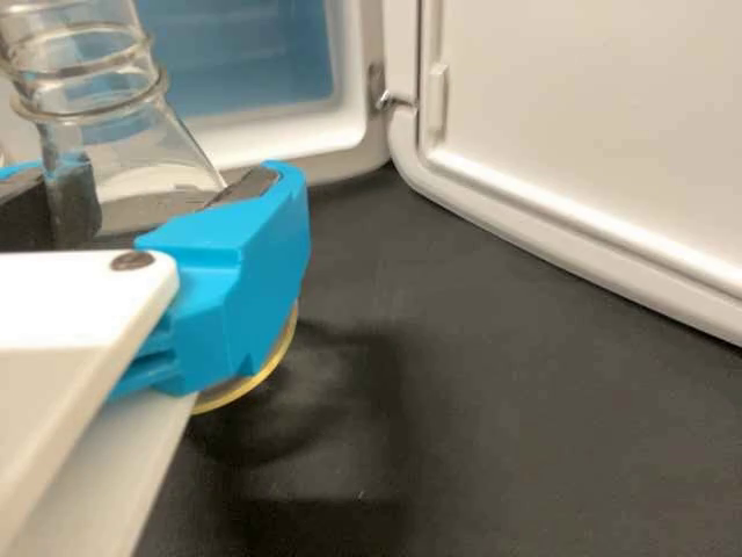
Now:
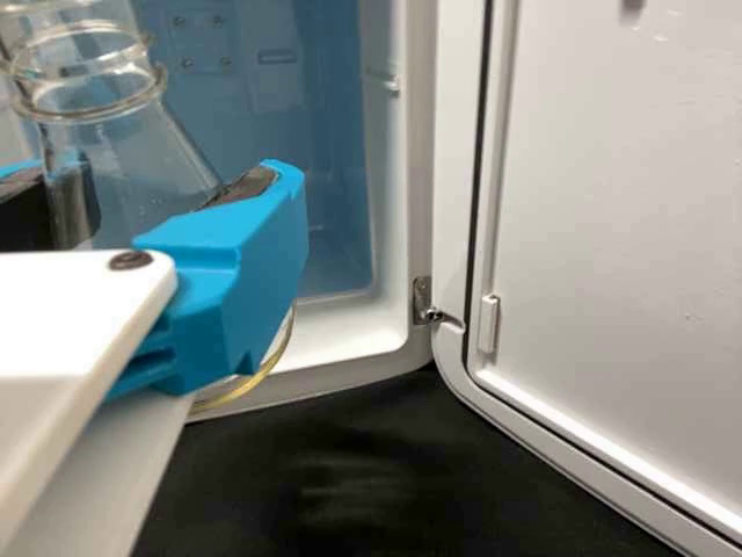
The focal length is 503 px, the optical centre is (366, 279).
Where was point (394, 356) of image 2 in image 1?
[355, 153]
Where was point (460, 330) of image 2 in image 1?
[412, 113]
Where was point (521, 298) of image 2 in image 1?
[466, 63]
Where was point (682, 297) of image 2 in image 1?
[605, 21]
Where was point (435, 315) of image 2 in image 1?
[389, 102]
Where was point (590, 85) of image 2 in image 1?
out of view
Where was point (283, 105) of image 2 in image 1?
out of view
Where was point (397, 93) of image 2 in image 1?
out of view
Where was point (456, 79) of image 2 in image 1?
out of view
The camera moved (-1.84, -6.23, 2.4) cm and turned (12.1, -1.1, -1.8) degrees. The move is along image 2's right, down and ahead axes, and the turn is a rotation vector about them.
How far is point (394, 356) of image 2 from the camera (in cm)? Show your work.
Match in image 1: (355, 153)
Lens distortion: small
With the camera's turn undone = (355, 153) rotated by (-12.1, 1.1, 1.8) degrees = (367, 262)
Disparity in y = 262 - 356 = -94 px
Pixels from centre = 262 - 279 = -17 px
Depth = (focal length * move down - pixels from centre * move ahead) / disparity = (503 * (-6.23) - (-17) * 2.4) / (-94) = (-3133.69 - (-40.8)) / (-94) = -3092.89 / (-94) = 32.9 cm
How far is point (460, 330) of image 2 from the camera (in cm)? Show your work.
Match in image 1: (412, 113)
Lens distortion: small
With the camera's turn undone = (412, 113) rotated by (-12.1, 1.1, 1.8) degrees = (423, 226)
Disparity in y = 226 - 330 = -104 px
Pixels from centre = 226 - 279 = -53 px
Depth = (focal length * move down - pixels from centre * move ahead) / disparity = (503 * (-6.23) - (-53) * 2.4) / (-104) = (-3133.69 - (-127.2)) / (-104) = -3006.49 / (-104) = 28.9 cm
